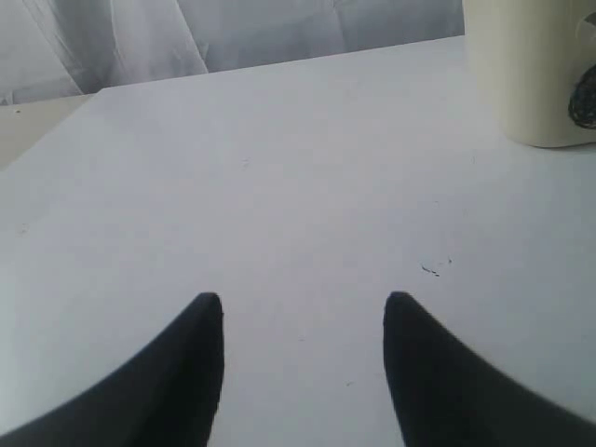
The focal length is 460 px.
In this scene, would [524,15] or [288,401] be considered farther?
[524,15]

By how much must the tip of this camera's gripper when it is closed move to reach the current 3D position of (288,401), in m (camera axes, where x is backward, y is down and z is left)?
(-0.130, 0.076, 0.006)

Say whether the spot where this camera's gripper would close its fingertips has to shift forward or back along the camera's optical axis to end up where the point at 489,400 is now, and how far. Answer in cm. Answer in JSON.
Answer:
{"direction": "back", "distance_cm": 4.9}

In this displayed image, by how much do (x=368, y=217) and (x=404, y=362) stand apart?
27.2 cm

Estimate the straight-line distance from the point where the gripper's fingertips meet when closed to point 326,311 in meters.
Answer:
0.182

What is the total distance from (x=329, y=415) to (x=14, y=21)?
0.871 m

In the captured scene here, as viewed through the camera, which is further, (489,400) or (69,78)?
(69,78)

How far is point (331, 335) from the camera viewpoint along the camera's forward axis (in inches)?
11.02

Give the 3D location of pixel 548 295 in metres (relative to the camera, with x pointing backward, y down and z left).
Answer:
(-0.271, 0.054, -0.148)

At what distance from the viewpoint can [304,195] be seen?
1.368 feet

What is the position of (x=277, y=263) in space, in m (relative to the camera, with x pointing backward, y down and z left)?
(-0.346, 0.046, 0.014)

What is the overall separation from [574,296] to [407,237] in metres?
0.109

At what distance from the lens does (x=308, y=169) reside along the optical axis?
0.455m

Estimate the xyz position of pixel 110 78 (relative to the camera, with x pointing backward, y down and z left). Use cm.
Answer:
(-84.4, -22.7, 34.0)

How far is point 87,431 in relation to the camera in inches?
2.45

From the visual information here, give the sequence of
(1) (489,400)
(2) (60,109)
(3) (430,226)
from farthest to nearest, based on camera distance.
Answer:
(2) (60,109)
(3) (430,226)
(1) (489,400)

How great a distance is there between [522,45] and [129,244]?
0.358 m

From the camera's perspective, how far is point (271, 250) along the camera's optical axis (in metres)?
0.360

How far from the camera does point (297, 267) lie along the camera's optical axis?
0.337m

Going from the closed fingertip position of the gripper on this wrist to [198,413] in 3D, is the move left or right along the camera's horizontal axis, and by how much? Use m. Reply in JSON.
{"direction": "left", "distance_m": 0.022}

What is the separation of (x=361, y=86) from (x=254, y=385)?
1.461 feet

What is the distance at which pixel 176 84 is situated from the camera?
0.800m

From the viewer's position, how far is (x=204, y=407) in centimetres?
10.0

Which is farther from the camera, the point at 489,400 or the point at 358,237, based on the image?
the point at 358,237

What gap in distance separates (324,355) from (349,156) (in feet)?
0.767

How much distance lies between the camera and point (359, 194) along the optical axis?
15.70 inches

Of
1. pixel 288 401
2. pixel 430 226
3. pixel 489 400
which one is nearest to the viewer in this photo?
pixel 489 400
